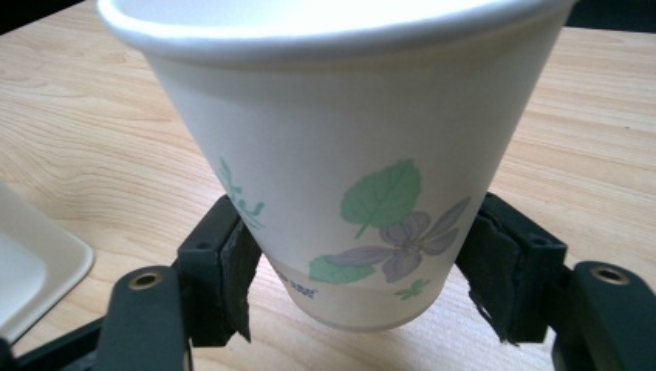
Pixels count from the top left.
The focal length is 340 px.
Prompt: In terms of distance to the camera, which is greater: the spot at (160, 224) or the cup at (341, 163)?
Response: the spot at (160, 224)

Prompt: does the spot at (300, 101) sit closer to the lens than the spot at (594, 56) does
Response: yep

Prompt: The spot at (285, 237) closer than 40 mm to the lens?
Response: nope

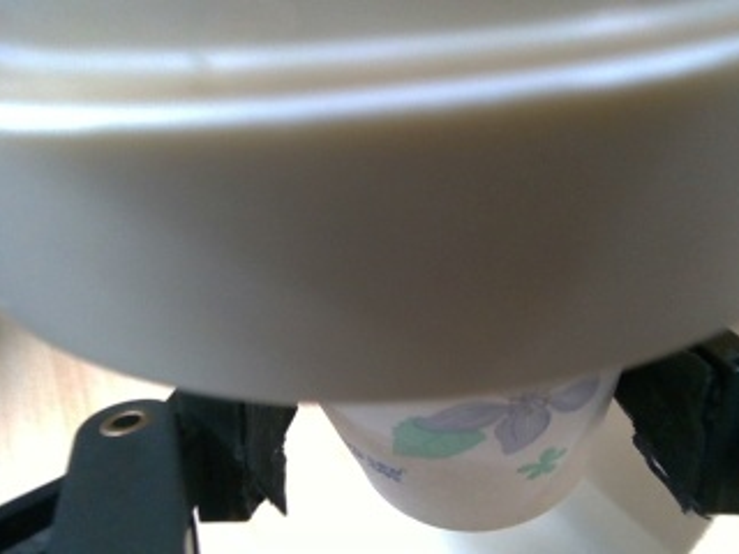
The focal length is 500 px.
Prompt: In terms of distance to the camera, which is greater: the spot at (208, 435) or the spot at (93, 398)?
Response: the spot at (93, 398)

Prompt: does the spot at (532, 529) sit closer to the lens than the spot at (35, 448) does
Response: yep

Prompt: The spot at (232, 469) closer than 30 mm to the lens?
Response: nope

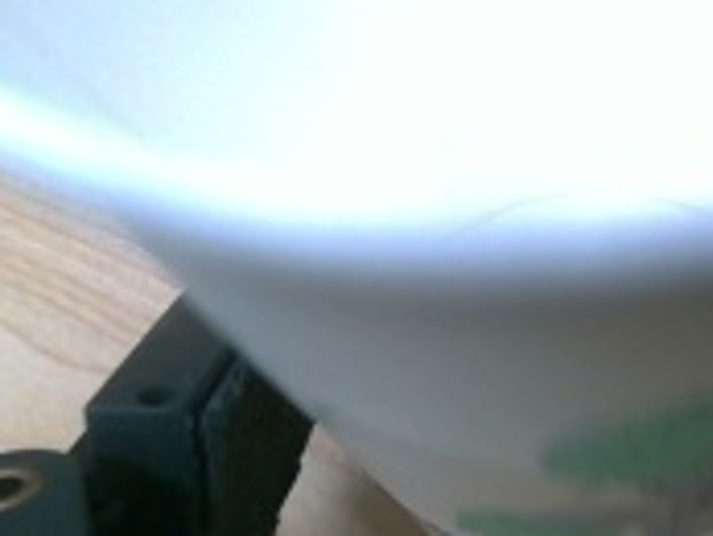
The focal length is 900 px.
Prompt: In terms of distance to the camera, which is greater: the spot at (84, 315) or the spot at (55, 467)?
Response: the spot at (84, 315)

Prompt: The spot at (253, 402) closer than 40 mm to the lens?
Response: nope

